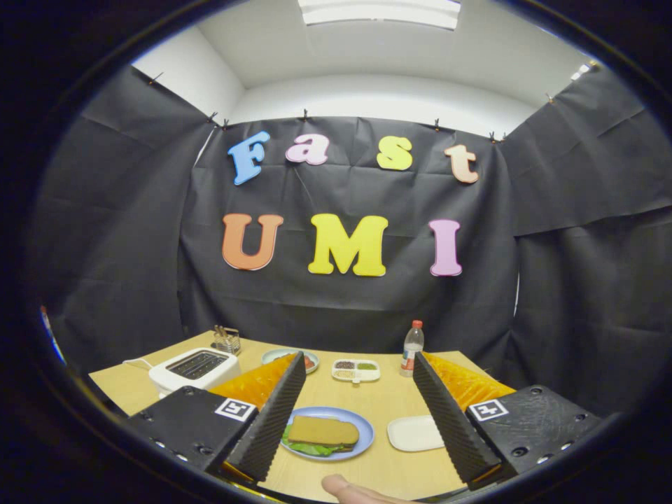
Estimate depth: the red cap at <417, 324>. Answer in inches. 25 inches.
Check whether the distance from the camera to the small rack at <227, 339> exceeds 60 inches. no
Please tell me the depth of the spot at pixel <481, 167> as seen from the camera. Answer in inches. Its depth is about 40 inches.
